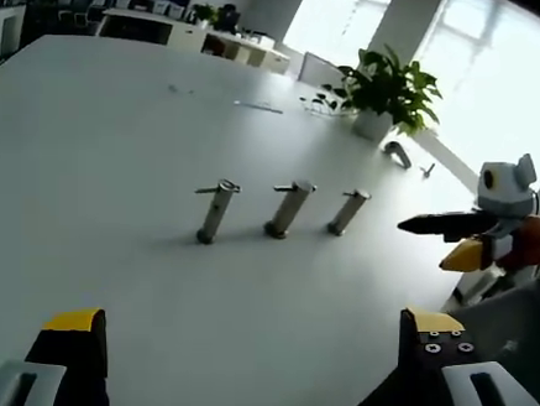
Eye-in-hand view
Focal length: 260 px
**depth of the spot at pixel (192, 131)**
15 inches

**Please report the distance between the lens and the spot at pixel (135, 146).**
11 inches

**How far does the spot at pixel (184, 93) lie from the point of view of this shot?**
19 inches

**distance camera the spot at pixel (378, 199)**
19 inches

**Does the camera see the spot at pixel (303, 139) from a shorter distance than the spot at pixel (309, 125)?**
yes

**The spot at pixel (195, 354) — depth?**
6 inches

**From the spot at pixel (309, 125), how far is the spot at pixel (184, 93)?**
13 inches

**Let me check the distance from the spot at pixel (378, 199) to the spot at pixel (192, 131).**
14 inches

